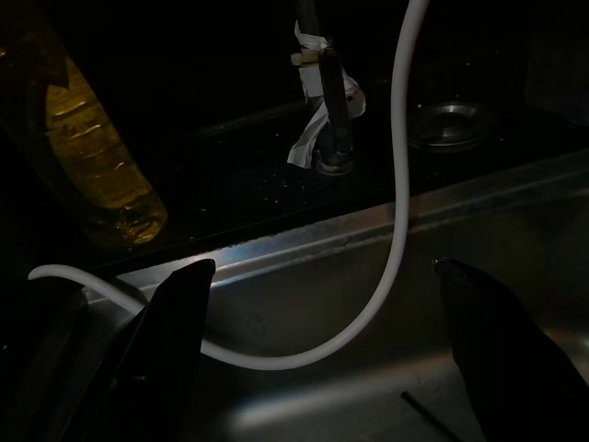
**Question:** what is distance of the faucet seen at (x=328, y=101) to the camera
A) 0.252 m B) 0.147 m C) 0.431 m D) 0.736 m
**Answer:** A) 0.252 m

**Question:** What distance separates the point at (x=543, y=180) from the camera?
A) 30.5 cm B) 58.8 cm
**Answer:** A) 30.5 cm

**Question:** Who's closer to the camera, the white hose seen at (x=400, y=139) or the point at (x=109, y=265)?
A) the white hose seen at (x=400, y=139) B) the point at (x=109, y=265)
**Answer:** A) the white hose seen at (x=400, y=139)

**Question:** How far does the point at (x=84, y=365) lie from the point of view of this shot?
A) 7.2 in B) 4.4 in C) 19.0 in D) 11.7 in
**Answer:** D) 11.7 in

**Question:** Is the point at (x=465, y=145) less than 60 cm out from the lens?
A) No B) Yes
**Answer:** B) Yes

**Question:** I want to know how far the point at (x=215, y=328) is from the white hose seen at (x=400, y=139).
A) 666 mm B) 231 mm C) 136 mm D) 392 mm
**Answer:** B) 231 mm

